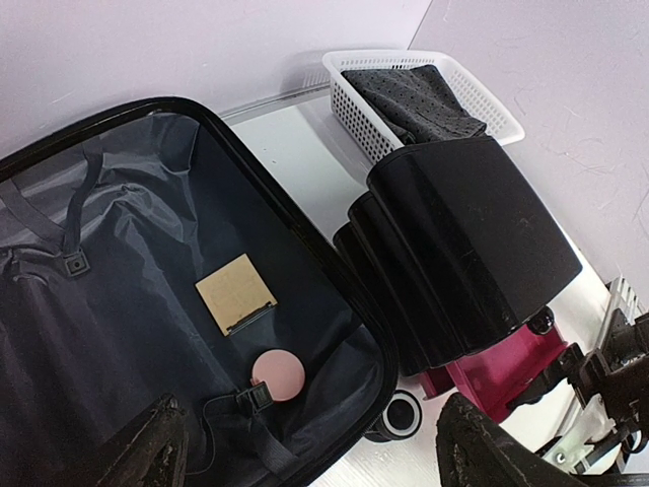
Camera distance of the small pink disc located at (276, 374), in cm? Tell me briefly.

Along the camera's viewing axis, the small pink disc located at (276, 374) is 33.0 cm out.

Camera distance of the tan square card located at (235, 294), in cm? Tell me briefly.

Along the camera's viewing axis, the tan square card located at (235, 294) is 36.2 cm out.

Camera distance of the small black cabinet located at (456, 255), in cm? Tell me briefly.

Along the camera's viewing axis, the small black cabinet located at (456, 255) is 26.5 cm out.

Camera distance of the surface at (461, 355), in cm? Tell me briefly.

Along the camera's viewing axis, the surface at (461, 355) is 26.9 cm out.

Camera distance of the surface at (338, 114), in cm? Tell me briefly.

Along the camera's viewing axis, the surface at (338, 114) is 56.8 cm out.

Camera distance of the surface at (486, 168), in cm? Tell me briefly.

Along the camera's viewing axis, the surface at (486, 168) is 32.4 cm out.

